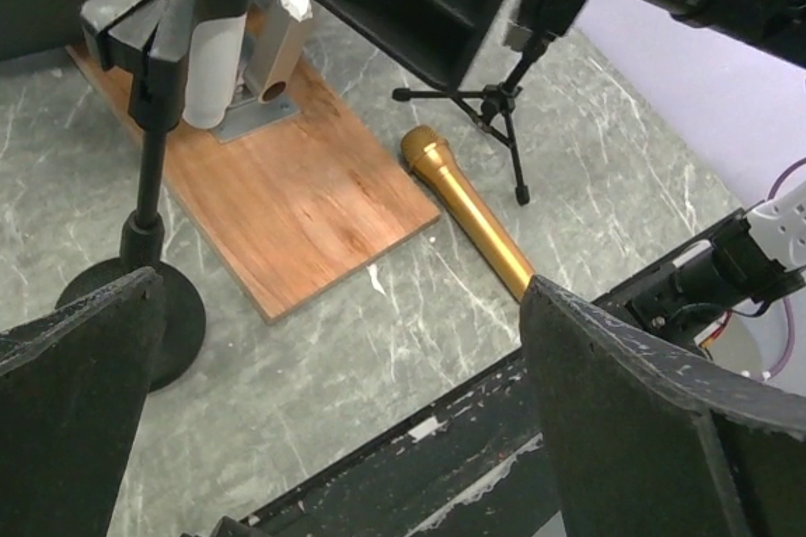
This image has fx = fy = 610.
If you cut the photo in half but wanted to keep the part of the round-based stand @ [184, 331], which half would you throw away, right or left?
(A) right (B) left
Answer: (A)
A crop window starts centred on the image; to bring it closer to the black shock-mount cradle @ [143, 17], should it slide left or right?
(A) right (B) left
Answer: (B)
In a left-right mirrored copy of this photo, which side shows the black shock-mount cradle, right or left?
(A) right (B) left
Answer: (A)
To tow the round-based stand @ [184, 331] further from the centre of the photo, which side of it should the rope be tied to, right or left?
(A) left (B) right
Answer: (A)
